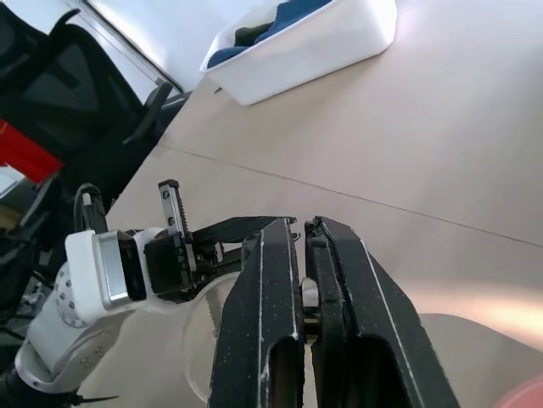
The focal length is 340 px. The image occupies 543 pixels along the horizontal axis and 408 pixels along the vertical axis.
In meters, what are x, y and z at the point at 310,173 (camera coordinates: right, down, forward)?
(0.048, -0.033, 0.364)

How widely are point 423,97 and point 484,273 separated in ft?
0.600

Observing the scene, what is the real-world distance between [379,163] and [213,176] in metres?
0.251

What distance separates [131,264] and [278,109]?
0.319 metres

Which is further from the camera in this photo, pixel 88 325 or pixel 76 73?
pixel 76 73

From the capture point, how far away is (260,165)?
428 millimetres

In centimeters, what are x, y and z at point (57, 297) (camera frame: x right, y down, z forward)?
(-15.8, 7.0, 25.2)

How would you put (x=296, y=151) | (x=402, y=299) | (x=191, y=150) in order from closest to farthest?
1. (x=402, y=299)
2. (x=296, y=151)
3. (x=191, y=150)

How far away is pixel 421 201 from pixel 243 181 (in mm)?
228

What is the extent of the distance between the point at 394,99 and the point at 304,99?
133mm

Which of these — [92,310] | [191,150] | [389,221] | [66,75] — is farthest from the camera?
[66,75]

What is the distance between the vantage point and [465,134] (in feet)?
0.901

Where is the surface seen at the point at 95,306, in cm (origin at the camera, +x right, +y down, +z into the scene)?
(-11.0, 6.6, 21.5)

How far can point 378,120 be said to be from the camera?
344 millimetres

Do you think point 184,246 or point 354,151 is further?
point 354,151

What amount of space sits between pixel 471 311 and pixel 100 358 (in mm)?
285

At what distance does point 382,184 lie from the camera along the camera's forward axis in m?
0.300

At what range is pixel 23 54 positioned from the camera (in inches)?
37.62

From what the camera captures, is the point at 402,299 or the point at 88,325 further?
the point at 88,325

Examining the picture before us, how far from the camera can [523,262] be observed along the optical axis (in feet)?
0.677

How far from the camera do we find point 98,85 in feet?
3.442

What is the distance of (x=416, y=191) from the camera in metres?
0.275

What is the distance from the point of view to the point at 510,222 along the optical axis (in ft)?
0.728
